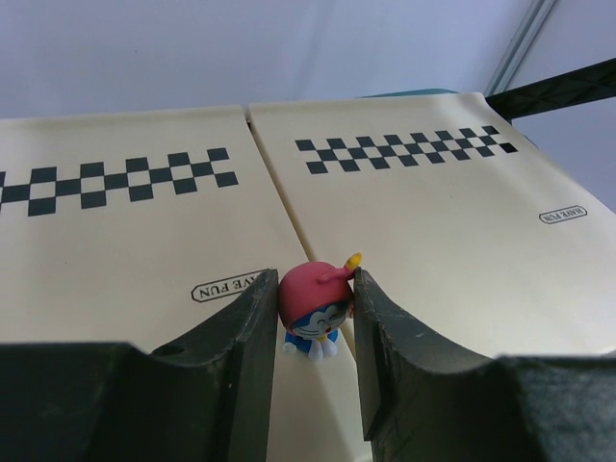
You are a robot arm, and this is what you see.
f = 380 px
Q1. From the camera, how far is the spot at (213, 173)? Round it. Tell me briefly.
A1. 0.23 m or so.

Q2. How far does the camera sit from the spot at (492, 309)? Round it. Tell me briefly.
A2. 0.19 m, roughly.

Q3. Let me know the depth of the spot at (318, 169). Round it. Tell me briefly.
A3. It's 0.25 m away.

Q4. Say the depth of the spot at (548, 247). Round it. Tell me briefly.
A4. 0.24 m or so.

Q5. Please tell me whether the spot at (152, 184) or the spot at (223, 421) is farther from the camera. Tell me briefly.
A5. I'd go with the spot at (152, 184).

Q6. In this picture, how far from the camera is the spot at (514, 209)? Round it. Tell me briefly.
A6. It's roughly 0.26 m from the lens.

Q7. I want to know how far the spot at (548, 247) is from the spot at (152, 184). Round it. Tell me briefly.
A7. About 0.25 m.

